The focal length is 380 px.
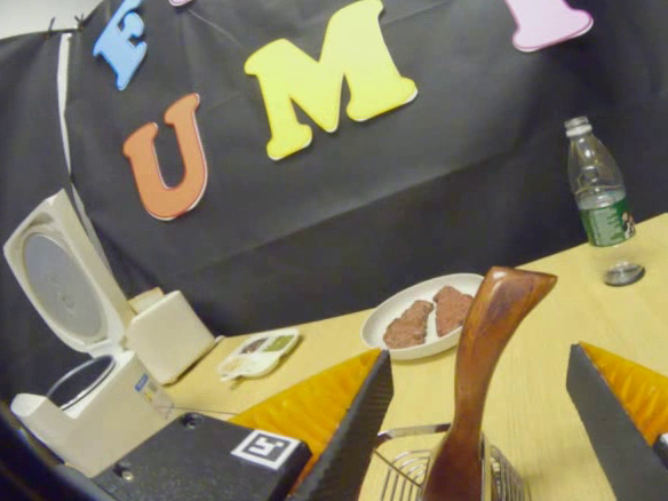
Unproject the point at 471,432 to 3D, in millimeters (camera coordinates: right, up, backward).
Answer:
(51, -94, -136)

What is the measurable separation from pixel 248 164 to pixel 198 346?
47.2 cm

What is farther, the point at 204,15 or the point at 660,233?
the point at 204,15

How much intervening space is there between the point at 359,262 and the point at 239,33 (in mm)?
676

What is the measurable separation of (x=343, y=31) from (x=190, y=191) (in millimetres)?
551

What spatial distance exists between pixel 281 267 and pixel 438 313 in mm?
439

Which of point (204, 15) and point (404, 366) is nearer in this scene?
point (404, 366)

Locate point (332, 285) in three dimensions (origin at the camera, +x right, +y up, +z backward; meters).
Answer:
(-0.006, -0.085, -0.801)

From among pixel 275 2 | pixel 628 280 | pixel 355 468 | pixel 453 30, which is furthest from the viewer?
pixel 275 2

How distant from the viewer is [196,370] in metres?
0.737

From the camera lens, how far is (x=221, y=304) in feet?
3.027

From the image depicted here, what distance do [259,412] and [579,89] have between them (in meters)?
0.710

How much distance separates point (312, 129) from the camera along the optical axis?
0.721m

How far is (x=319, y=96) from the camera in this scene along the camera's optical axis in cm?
69.7

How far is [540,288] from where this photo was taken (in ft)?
0.412

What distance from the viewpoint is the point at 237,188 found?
81.8cm

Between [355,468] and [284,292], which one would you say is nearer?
[355,468]

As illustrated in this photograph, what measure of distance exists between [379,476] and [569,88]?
0.718m

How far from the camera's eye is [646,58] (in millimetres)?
406

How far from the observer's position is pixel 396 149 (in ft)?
2.182

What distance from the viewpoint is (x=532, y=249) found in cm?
63.0

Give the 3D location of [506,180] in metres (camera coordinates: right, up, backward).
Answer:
(0.311, 0.146, -0.604)

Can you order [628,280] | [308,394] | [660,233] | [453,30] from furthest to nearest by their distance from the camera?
[453,30] → [660,233] → [628,280] → [308,394]
